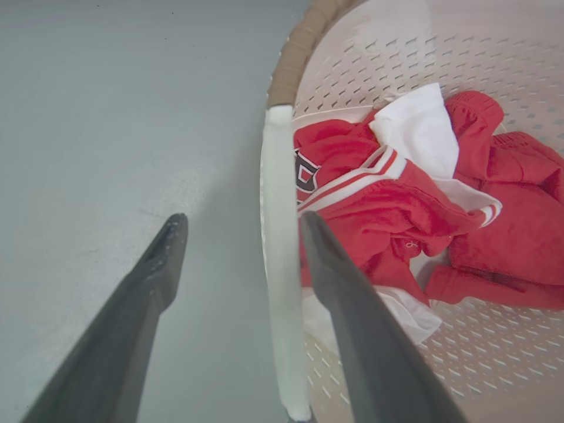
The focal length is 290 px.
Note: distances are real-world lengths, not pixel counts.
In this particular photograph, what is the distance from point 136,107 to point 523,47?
0.971 feet

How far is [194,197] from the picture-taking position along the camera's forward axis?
26.2 cm

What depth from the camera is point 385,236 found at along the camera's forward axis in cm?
23.0

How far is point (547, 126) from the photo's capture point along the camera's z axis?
263 millimetres

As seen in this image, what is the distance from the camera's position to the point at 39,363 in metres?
0.247

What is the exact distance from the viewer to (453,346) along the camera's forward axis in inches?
9.35

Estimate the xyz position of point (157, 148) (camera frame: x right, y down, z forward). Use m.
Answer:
(-0.114, -0.058, 0.252)

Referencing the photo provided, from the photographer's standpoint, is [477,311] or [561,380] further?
[477,311]

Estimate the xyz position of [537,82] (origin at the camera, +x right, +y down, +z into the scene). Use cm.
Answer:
(19.7, -10.0, 22.8)

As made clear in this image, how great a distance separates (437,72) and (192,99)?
20.2 cm

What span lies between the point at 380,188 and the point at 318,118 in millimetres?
81

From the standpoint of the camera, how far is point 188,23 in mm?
249

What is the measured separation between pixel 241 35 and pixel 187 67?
59 millimetres

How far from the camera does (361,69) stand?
0.673 feet

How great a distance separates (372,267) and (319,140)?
116mm

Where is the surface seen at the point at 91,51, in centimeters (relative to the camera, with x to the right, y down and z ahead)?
(-17.0, -14.5, 23.5)

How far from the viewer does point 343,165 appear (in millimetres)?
240

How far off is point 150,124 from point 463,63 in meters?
0.256

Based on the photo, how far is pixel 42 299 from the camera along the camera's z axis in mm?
244
